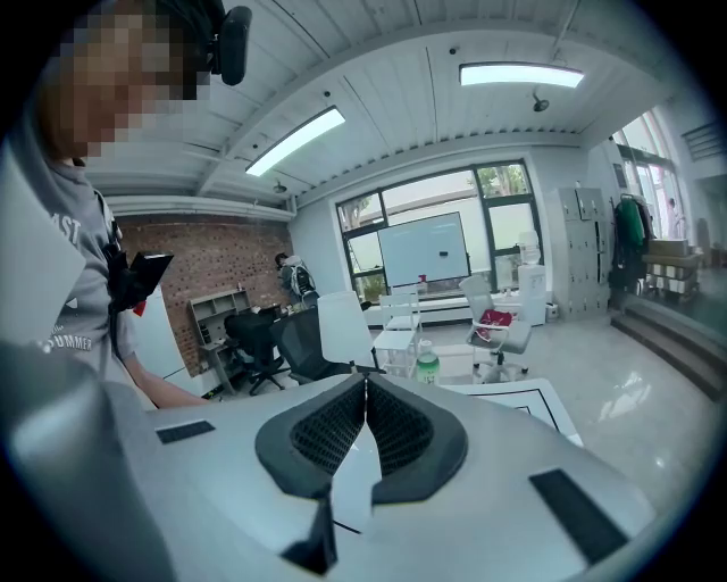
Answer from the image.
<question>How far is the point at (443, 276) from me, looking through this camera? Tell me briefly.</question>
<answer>The point at (443, 276) lies at roughly 227 cm from the camera.</answer>
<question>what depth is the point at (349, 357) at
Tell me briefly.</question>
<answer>Along the camera's viewing axis, the point at (349, 357) is 45 cm out.</answer>
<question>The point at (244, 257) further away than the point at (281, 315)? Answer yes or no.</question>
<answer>Yes</answer>
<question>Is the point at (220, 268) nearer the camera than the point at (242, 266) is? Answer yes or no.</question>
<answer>Yes</answer>
